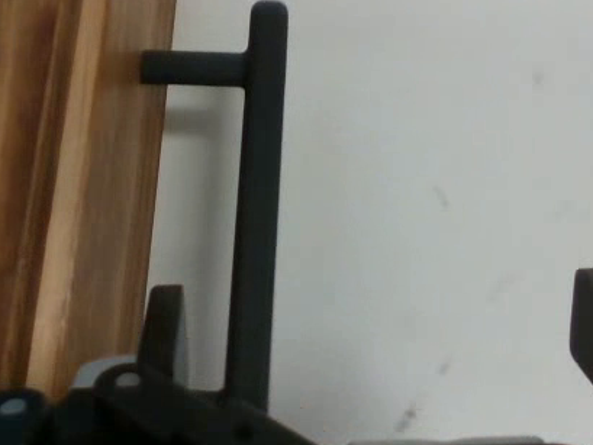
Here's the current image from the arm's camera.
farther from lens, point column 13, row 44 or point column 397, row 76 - Point column 397, row 76.
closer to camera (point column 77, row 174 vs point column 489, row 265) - Point column 77, row 174.
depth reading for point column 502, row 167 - 37.8 cm.
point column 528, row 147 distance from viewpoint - 38.0 cm.
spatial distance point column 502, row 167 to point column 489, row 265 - 4.4 cm.
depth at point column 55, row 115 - 25.7 cm.
